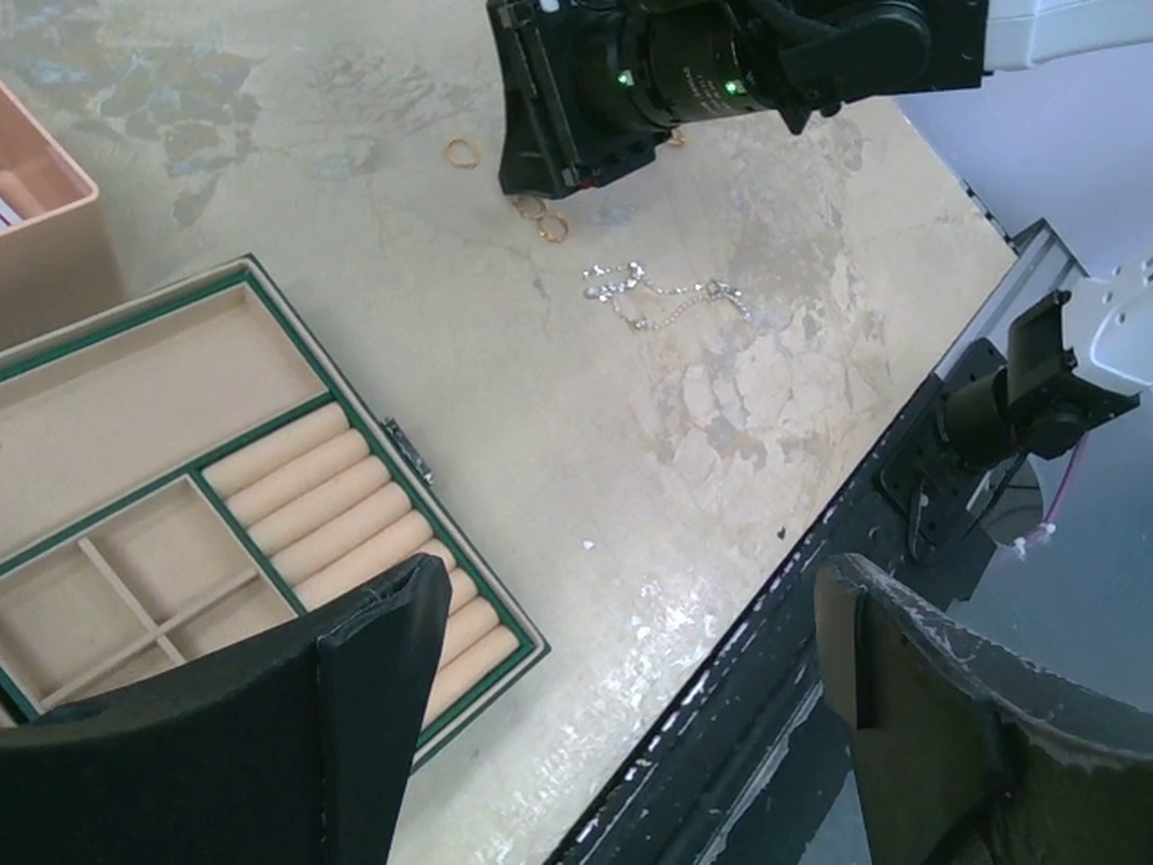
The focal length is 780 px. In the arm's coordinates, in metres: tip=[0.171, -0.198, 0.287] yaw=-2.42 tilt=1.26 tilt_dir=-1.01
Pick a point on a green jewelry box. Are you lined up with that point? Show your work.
Green jewelry box: at (163, 482)
Where the gripper would land, going straight down: (408, 686)
Error right in the image ~ -0.113 m
Error up in the image ~ 0.068 m
Image right, in the arm's axes = (cos(yaw), sin(yaw)) = (cos(-2.42), sin(-2.42)) = (-0.751, -0.661)
Image up, in the arm's axes = (-sin(yaw), cos(yaw)) = (0.661, -0.751)
Move = error right * image right + error up * image up = -0.113 * (-0.751, -0.661) + 0.068 * (0.661, -0.751) = (0.130, 0.024) m
Target = tip + move = (0.171, -0.198) + (0.130, 0.024) = (0.301, -0.174) m
Distance to move = sqrt(0.130**2 + 0.024**2) = 0.132 m
Lined up (within 0.02 m)? 0.132 >= 0.02, so no
